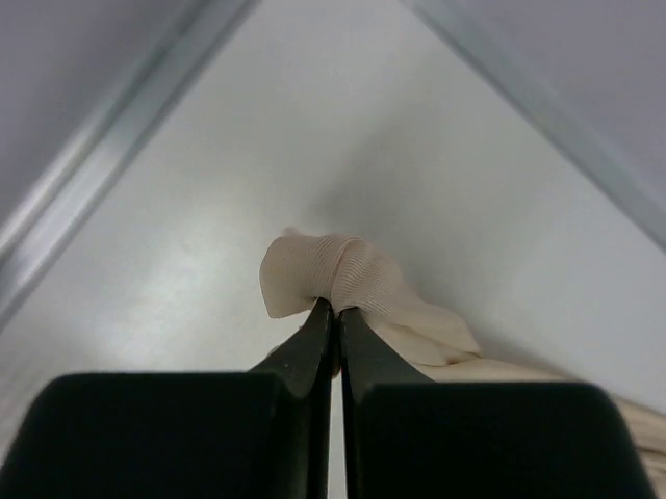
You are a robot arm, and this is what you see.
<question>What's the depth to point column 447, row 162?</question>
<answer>Maybe 314 millimeters.</answer>
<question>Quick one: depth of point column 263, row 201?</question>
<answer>Close to 297 millimeters.</answer>
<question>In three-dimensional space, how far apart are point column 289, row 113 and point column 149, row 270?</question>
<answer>Looks like 151 millimeters.</answer>
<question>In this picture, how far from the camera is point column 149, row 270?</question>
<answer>It's 291 millimeters away.</answer>
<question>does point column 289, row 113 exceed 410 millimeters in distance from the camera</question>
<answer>No</answer>
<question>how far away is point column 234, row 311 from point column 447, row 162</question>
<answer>~198 millimeters</answer>
